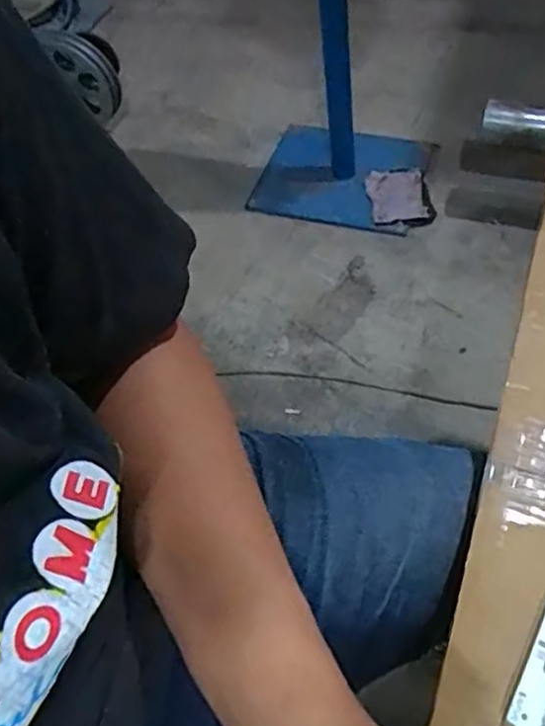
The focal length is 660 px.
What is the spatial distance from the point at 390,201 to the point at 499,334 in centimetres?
47.0

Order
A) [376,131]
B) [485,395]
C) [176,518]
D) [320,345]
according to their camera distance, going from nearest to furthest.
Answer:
[176,518] < [485,395] < [320,345] < [376,131]

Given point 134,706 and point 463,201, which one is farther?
point 463,201

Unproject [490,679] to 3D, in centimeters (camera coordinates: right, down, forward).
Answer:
(14.2, 20.4, 44.0)

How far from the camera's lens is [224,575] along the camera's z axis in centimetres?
32.5

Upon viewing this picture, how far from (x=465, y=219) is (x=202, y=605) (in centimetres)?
152.7

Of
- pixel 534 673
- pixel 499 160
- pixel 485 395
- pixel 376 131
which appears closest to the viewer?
pixel 534 673

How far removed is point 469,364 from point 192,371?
1.10m

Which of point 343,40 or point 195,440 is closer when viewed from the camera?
point 195,440

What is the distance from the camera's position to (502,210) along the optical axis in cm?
165.3

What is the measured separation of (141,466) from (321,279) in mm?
1268

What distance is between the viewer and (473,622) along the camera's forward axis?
461 millimetres

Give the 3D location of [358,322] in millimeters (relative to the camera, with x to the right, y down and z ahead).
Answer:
(198, -94, 1503)

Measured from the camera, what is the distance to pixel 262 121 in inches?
77.00

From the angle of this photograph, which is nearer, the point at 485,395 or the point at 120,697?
the point at 120,697

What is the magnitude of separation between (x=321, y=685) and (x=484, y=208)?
1.61 metres

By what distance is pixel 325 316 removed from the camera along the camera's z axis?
152.5 cm

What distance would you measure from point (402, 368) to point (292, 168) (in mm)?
729

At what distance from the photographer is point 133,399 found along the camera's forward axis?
1.196 feet

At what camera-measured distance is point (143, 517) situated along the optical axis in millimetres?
356

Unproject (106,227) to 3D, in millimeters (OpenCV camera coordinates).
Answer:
(-82, -67, 329)

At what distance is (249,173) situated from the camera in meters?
1.89

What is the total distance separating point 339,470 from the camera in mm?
509
